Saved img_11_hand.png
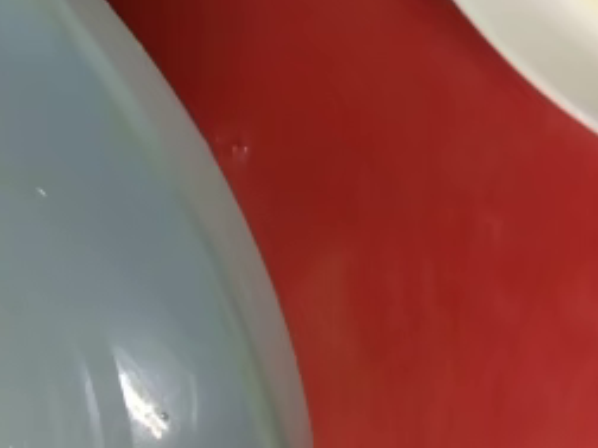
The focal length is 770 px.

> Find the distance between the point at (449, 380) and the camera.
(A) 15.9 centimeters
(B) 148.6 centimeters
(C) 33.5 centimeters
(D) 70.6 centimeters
A
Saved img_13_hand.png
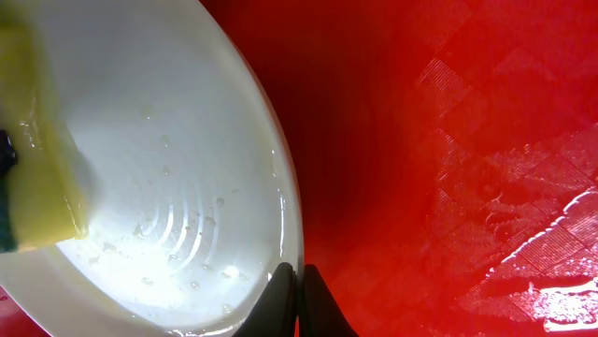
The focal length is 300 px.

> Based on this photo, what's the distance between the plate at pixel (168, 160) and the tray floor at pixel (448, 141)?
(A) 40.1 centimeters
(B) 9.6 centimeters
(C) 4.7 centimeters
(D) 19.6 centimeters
B
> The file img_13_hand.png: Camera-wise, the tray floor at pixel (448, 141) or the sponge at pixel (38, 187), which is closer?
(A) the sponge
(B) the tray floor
B
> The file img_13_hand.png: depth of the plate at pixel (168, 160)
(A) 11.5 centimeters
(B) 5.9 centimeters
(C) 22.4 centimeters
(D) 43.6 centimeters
A
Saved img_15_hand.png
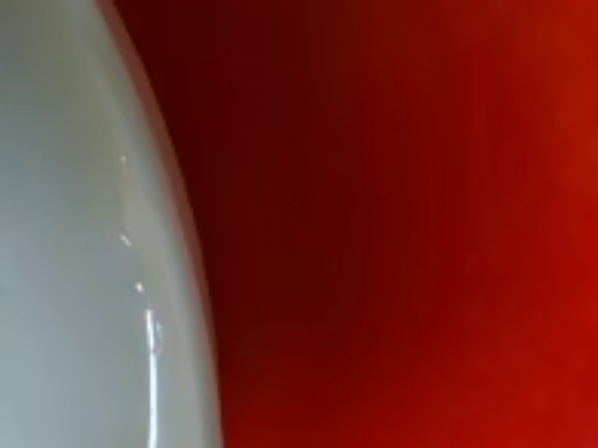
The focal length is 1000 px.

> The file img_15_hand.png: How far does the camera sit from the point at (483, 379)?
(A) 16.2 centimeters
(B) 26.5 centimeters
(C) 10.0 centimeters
C
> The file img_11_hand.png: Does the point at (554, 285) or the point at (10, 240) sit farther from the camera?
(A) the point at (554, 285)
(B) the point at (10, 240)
A
